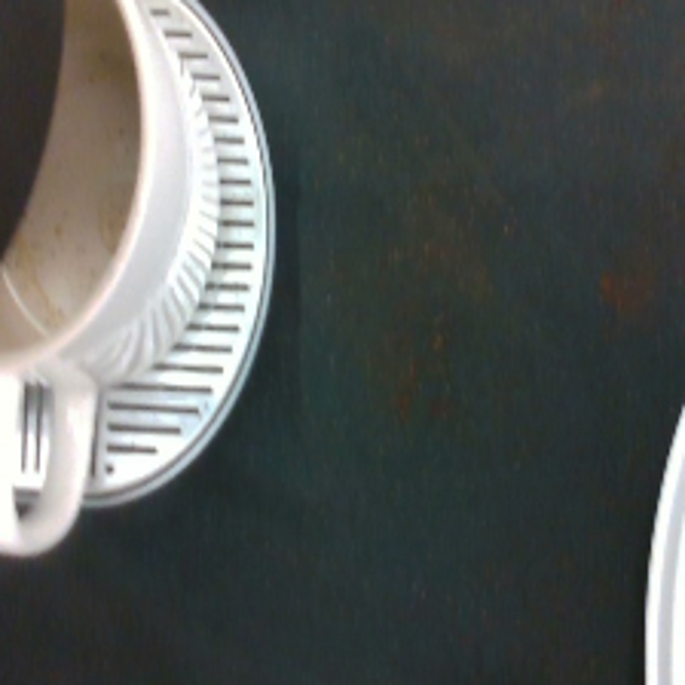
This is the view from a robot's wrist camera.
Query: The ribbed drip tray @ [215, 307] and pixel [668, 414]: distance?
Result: Just about 19.7 centimetres.
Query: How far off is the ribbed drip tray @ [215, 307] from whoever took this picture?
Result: It's roughly 30.8 centimetres from the lens.
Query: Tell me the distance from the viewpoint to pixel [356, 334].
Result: Roughly 33.3 centimetres.
